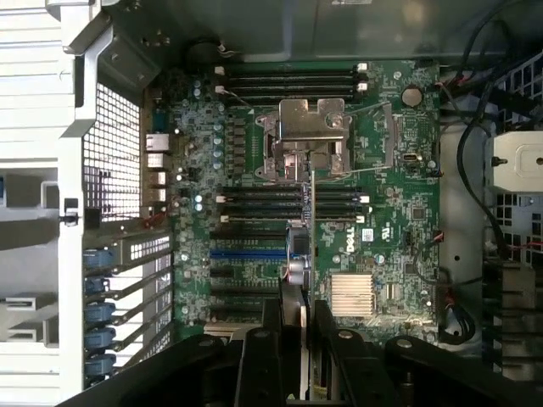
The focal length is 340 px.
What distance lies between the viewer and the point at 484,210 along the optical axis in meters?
0.316

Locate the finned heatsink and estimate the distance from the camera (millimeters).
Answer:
(353, 295), 346 millimeters

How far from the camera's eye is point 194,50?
32.9 centimetres

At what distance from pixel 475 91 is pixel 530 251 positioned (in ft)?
0.560

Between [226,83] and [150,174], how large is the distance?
0.411 ft

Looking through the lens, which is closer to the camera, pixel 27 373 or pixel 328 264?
pixel 328 264

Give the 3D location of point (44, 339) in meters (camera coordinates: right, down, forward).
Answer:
(-0.241, 0.141, 0.352)

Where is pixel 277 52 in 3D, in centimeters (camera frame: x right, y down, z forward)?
(0.7, -15.9, 34.2)

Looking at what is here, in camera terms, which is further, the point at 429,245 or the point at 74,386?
the point at 429,245

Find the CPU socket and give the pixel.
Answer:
[304, 141]

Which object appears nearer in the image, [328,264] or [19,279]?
[328,264]

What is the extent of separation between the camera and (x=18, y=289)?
392 millimetres

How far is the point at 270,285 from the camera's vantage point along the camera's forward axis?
1.177 feet

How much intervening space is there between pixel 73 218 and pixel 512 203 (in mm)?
375

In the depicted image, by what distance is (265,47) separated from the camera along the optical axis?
330 millimetres

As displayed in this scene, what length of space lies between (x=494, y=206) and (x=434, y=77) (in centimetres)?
14.7

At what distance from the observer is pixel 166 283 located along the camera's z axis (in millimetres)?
351

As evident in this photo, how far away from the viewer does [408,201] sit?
0.346 m

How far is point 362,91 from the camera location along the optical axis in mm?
334
